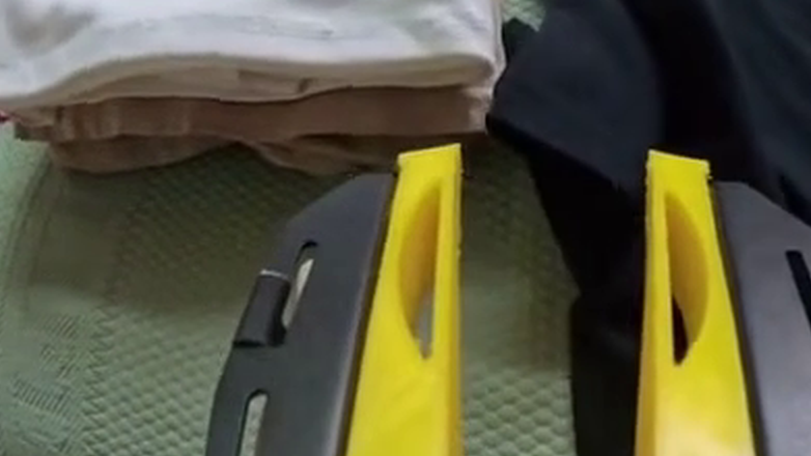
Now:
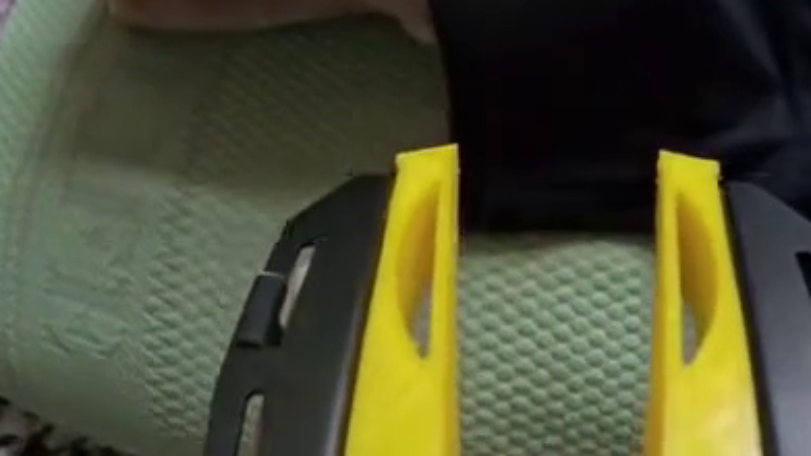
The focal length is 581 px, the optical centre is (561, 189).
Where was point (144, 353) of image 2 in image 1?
[86, 448]
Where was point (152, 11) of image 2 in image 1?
[82, 158]
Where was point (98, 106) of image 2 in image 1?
[47, 241]
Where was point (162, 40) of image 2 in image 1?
[92, 180]
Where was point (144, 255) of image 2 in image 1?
[81, 367]
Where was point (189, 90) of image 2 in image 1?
[112, 224]
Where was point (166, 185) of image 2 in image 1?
[95, 308]
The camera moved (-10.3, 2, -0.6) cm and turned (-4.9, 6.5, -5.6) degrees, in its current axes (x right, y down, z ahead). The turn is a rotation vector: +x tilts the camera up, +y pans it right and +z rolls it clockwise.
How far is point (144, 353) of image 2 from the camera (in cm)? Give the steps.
In image 1: (86, 448)
Lens distortion: too large to triangulate
Depth ≈ 21.4 cm
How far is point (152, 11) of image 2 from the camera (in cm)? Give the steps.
In image 1: (82, 158)
Lens distortion: too large to triangulate
Depth ≈ 24.1 cm
